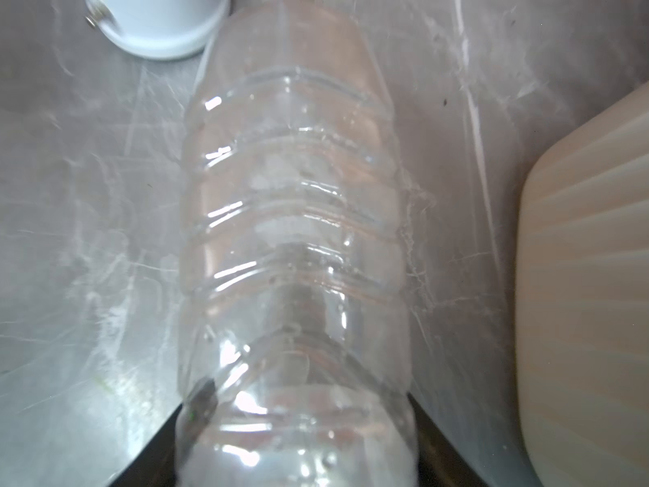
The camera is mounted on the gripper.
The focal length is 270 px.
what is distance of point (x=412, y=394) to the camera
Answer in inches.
6 in
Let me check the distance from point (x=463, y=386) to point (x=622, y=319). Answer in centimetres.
8 cm
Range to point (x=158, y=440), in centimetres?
7 cm
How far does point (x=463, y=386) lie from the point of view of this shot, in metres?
0.16 m
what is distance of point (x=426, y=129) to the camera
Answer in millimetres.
179 mm
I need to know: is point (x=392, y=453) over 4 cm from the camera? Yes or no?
yes
